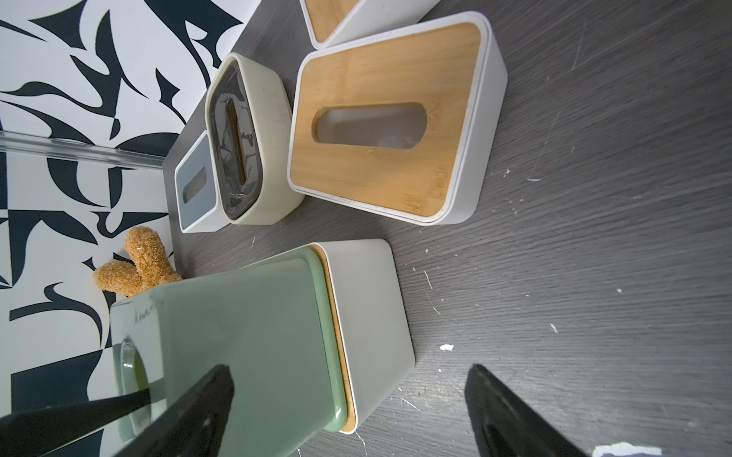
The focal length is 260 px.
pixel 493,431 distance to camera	0.080 m
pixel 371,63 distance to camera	0.203 m
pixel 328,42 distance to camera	0.230 m
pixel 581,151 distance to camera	0.166 m
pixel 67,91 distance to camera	0.512 m
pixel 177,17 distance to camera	0.431 m
